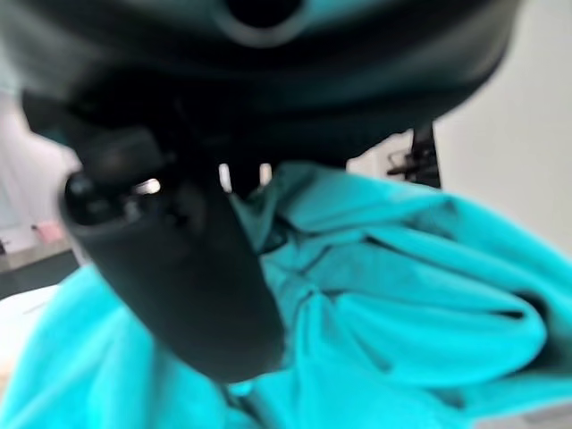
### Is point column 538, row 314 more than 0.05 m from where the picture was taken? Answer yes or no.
Yes

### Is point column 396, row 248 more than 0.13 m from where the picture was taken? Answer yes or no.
No

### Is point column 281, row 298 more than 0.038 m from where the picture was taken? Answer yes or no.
Yes

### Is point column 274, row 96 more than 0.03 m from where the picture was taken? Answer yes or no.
Yes

